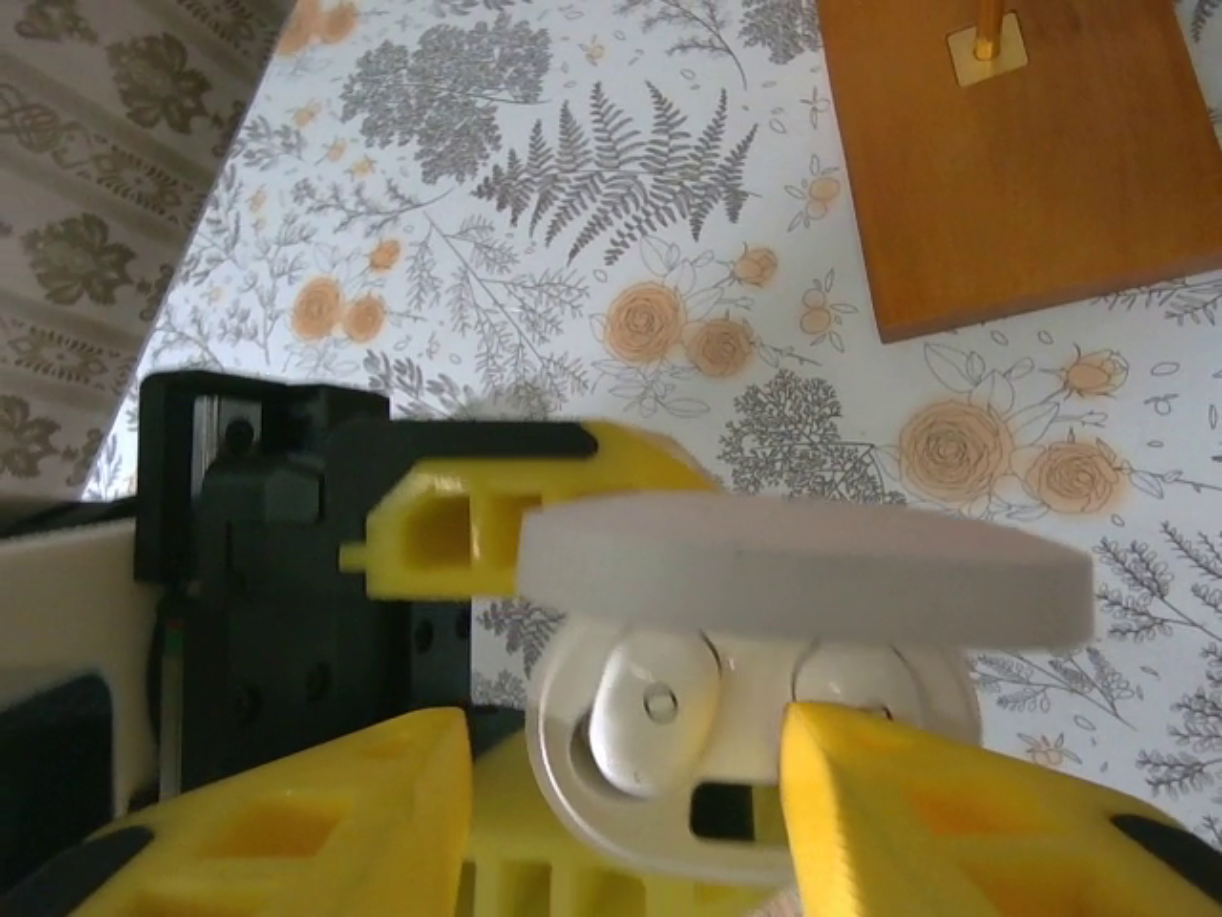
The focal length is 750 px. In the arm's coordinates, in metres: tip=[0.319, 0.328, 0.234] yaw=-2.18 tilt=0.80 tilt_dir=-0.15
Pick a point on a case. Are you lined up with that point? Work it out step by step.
Case: pixel (743, 755)
Spot straight below the gripper: (634, 740)
Offset right in the picture ≈ 0.013 m
Offset up in the picture ≈ -0.002 m
Picture right, in the arm's axes = (cos(yaw), sin(yaw)) = (cos(-2.18), sin(-2.18)) = (-0.572, -0.820)
Picture up, in the arm's axes = (-sin(yaw), cos(yaw)) = (0.820, -0.572)
Move = offset right × picture right + offset up × picture up = 0.013 × (-0.572, -0.820) + (-0.002) × (0.820, -0.572) = (-0.009, -0.010) m
Goal = tip + move = (0.319, 0.328) + (-0.009, -0.010) = (0.310, 0.318) m
Distance to move = √((-0.009)² + (-0.010)²) = 0.013 m
Lined up (within 0.02 m)? 0.013 < 0.02, so yes
